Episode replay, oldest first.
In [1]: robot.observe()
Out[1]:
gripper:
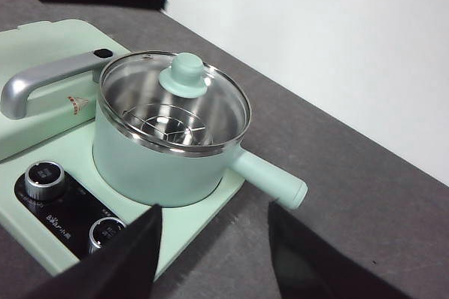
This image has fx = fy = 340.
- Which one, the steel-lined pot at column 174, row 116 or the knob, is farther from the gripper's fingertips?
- the steel-lined pot
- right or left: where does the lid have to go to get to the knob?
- left
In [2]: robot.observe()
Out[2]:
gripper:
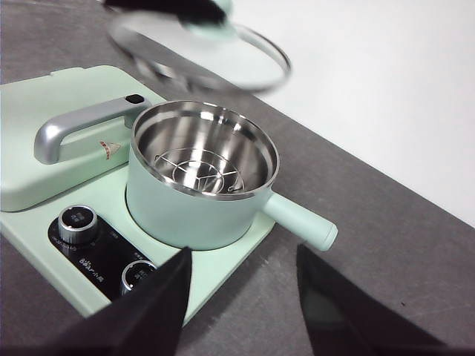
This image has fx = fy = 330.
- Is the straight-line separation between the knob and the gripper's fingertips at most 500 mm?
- yes
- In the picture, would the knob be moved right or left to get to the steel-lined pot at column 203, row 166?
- right
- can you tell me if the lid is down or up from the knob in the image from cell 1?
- up
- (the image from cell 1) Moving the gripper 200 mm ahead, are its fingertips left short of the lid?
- yes
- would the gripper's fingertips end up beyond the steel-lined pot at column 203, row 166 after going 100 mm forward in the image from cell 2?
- no
